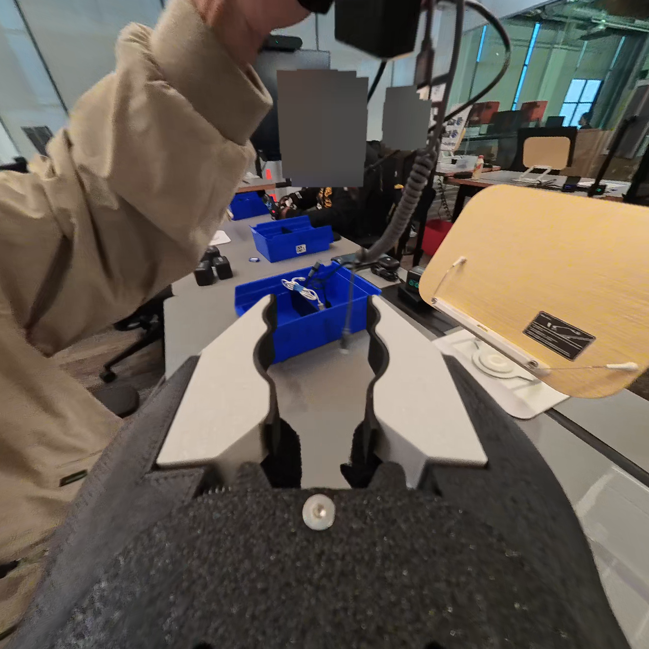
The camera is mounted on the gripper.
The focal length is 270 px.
Prompt: What's the z-distance of the grey table at (196, 316) from the camera? Reply in plain English.
Response: The grey table at (196, 316) sits 0.751 metres from the camera.

Prompt: Tell me how far it is between the blue bin at (316, 330) and the white stand at (519, 397). Reply in plain English.
Response: The direct distance between the blue bin at (316, 330) and the white stand at (519, 397) works out to 0.395 metres.

Prompt: How far away from the viewer does the blue bin at (316, 330) sit? Reply in plain English.
Response: In camera coordinates, the blue bin at (316, 330) has a depth of 0.577 metres.

